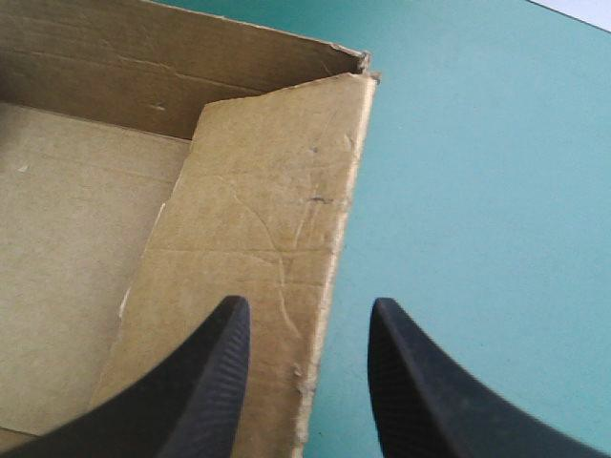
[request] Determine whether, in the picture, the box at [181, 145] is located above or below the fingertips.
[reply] above
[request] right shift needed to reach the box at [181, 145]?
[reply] no
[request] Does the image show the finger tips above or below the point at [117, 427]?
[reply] above
